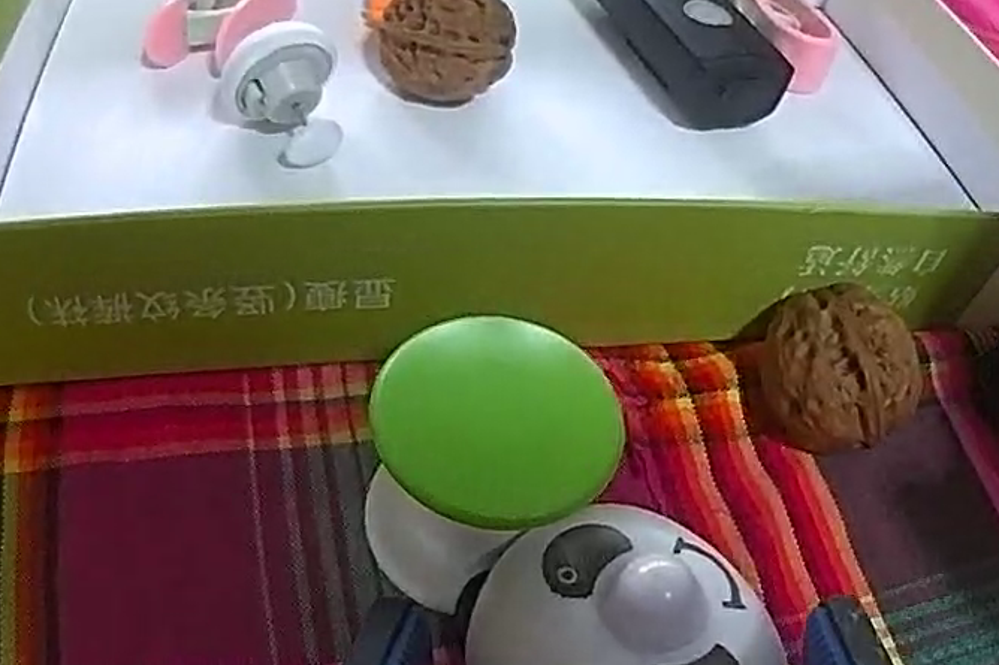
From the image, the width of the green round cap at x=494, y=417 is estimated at 3.3 centimetres.
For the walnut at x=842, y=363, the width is 2.9 centimetres.
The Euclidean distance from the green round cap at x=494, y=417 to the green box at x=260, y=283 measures 4.4 centimetres.
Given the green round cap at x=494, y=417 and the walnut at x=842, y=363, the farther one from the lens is the walnut.
